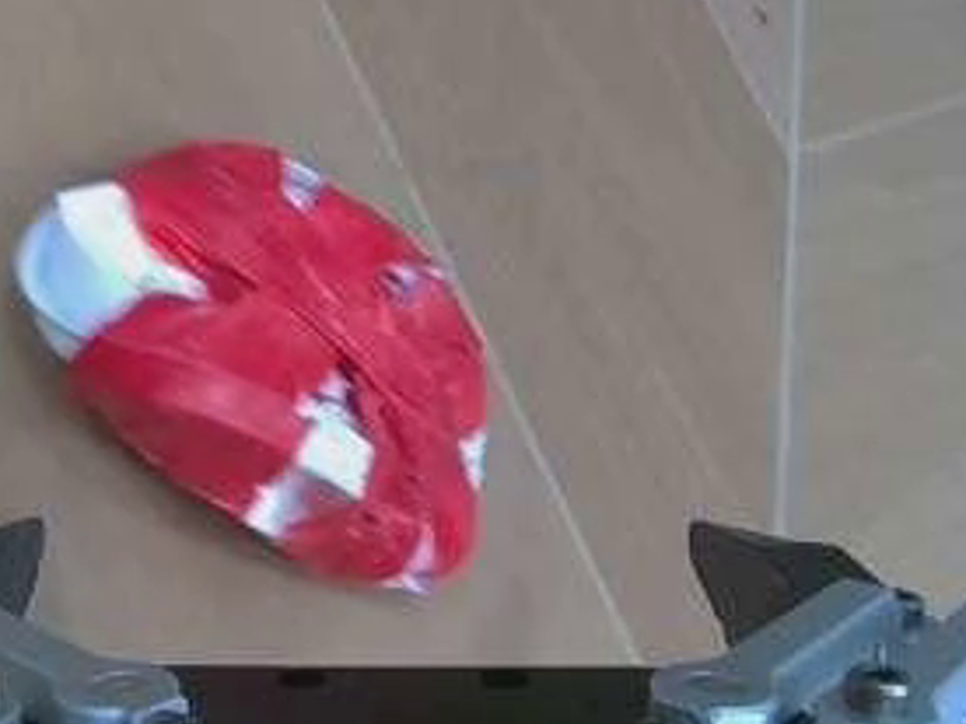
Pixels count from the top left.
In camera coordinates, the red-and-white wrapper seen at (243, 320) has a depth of 23 cm.
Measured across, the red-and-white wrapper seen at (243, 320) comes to 6 cm.
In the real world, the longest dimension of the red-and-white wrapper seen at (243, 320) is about 9 cm.
